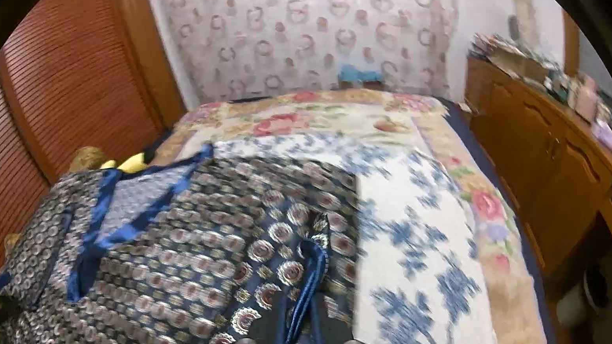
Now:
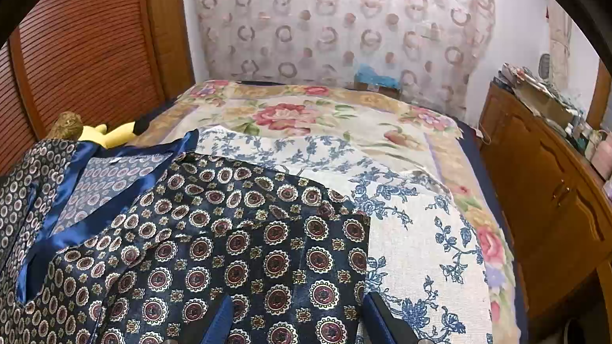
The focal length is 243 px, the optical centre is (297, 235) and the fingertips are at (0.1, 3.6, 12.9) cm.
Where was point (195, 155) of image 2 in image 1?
[214, 160]
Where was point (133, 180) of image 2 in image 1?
[167, 187]
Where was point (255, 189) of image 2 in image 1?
[268, 172]
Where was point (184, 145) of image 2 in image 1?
[204, 154]
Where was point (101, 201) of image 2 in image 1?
[141, 207]
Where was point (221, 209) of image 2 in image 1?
[246, 191]
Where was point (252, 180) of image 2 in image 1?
[264, 167]
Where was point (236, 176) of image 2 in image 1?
[251, 166]
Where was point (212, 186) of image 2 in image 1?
[234, 177]
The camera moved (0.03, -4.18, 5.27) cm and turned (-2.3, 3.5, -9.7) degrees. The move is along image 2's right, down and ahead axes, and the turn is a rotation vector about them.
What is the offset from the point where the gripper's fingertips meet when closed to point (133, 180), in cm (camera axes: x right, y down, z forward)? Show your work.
Match in image 1: (167, 187)
Lens distortion: noticeable, but triangulation still works here
Corrected for the turn = (167, 187) rotated by (2.3, -3.5, 9.7) degrees = (157, 151)
Disparity in y = 151 - 180 = -29 px
Pixels from centre = 151 - 235 = -84 px
Depth = (focal length × move down - pixels from centre × move ahead) / disparity = (243 × (-4.18) - (-84) × 5.27) / (-29) = (-1015.74 - (-442.68)) / (-29) = -573.06 / (-29) = 19.8 cm
Right of the camera ≈ -16.3 cm
Down from the camera ≈ -5.5 cm
From the fingertips = (right, down, depth) - fingertips = (-16.3, -5.5, 19.8) - (0.1, 3.6, 12.9) = (-16.4, -9.1, 6.9) cm
Between the fingers? no
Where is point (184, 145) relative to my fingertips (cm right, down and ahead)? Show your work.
Match in image 1: (204, 154)
Lens distortion: noticeable, but triangulation still works here
Corrected for the turn = (204, 154) rotated by (2.3, -3.5, 9.7) degrees = (202, 124)
Disparity in y = 124 - 145 = -21 px
Pixels from centre = 124 - 235 = -111 px
Depth = (focal length × move down - pixels from centre × move ahead) / disparity = (243 × (-4.18) - (-111) × 5.27) / (-21) = (-1015.74 - (-584.97)) / (-21) = -430.77 / (-21) = 20.5 cm
Right of the camera ≈ -10.9 cm
Down from the camera ≈ -8.7 cm
From the fingertips = (right, down, depth) - fingertips = (-10.9, -8.7, 20.5) - (0.1, 3.6, 12.9) = (-11.0, -12.3, 7.6) cm
Between the fingers? no
